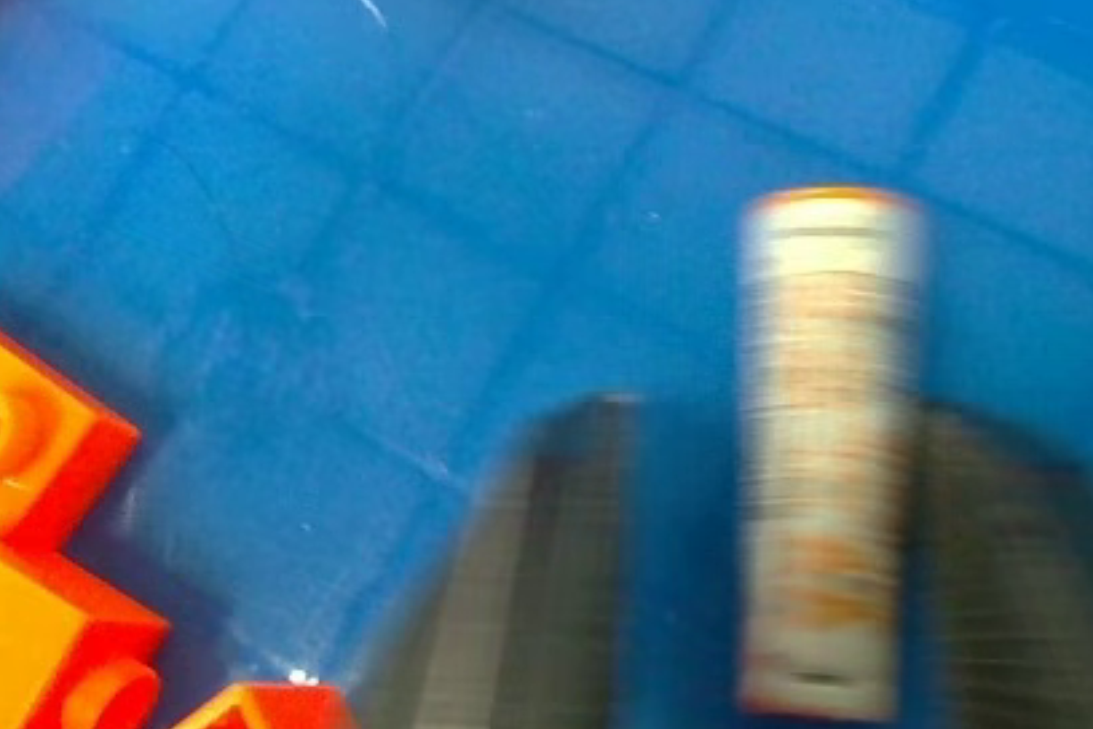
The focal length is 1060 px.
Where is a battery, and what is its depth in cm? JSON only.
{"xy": [829, 253], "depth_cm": 10.4}
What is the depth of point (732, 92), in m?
0.116
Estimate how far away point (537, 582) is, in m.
0.070
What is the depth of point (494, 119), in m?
0.121
